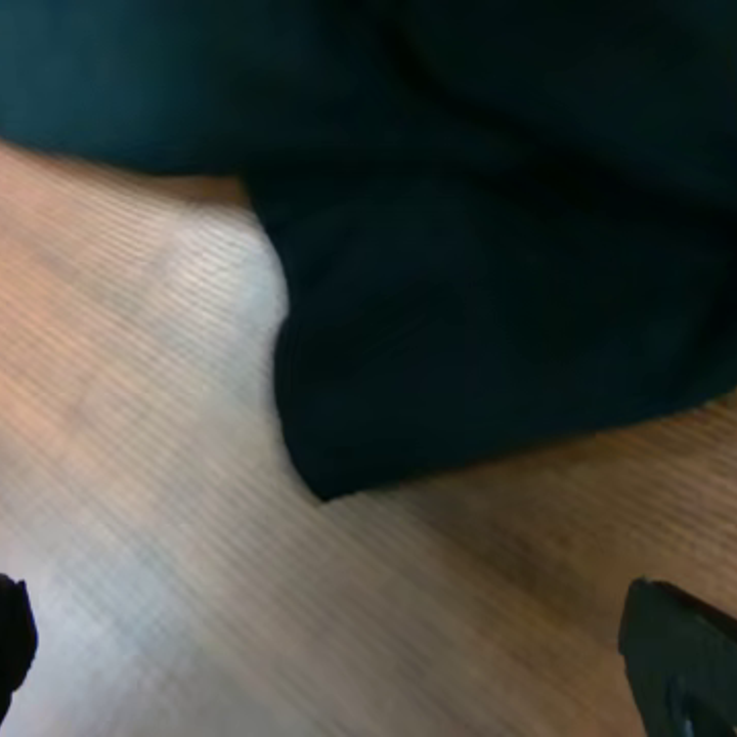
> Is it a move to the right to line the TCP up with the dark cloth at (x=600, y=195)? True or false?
True.
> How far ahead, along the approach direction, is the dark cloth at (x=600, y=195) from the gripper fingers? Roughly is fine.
6 cm.
